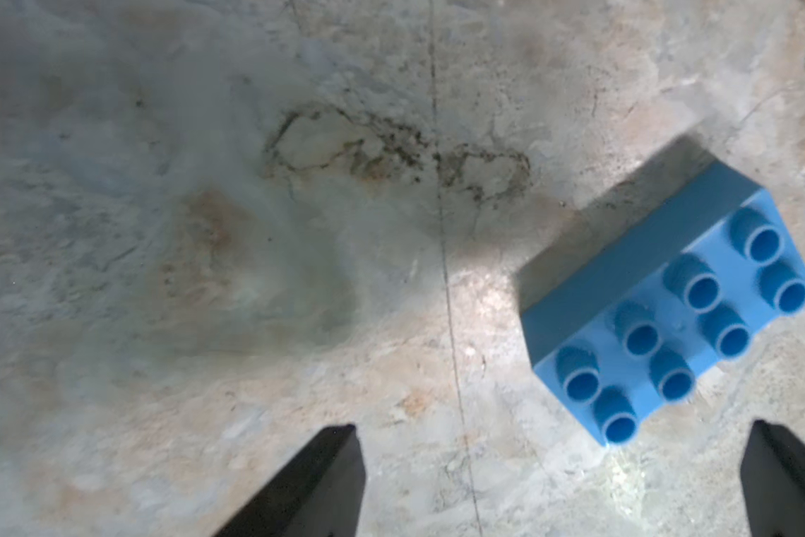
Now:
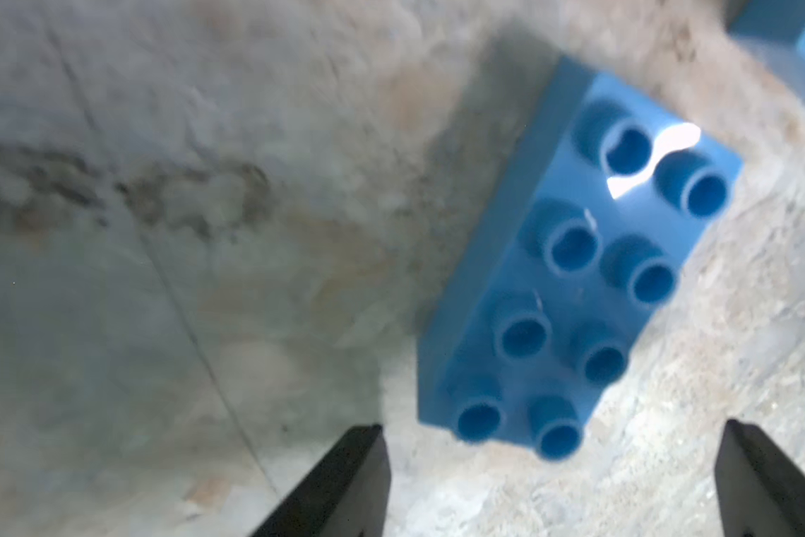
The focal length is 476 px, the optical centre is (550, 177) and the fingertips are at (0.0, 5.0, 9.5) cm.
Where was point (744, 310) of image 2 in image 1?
out of view
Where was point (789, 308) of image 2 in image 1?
out of view
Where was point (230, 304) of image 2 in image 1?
[478, 254]
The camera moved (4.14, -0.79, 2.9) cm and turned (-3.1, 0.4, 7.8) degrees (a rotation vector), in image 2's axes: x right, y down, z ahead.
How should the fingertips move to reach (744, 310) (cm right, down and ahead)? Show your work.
In image 1: out of view, so can't triangulate
Estimated depth ≈ 11.7 cm
Right of the camera ≈ 4.8 cm
Down from the camera ≈ 3.1 cm
Offset = (right, down, depth) - fingertips = (4.8, 3.1, 11.7) - (0.0, 5.0, 9.5) = (4.8, -1.9, 2.2) cm
Between the fingers? no
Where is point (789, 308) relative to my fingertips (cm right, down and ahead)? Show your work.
In image 1: out of view, so can't triangulate
Estimated depth ≈ 12.1 cm
Right of the camera ≈ 6.1 cm
Down from the camera ≈ 3.1 cm
Offset = (right, down, depth) - fingertips = (6.1, 3.1, 12.1) - (0.0, 5.0, 9.5) = (6.1, -1.9, 2.6) cm
Between the fingers? no
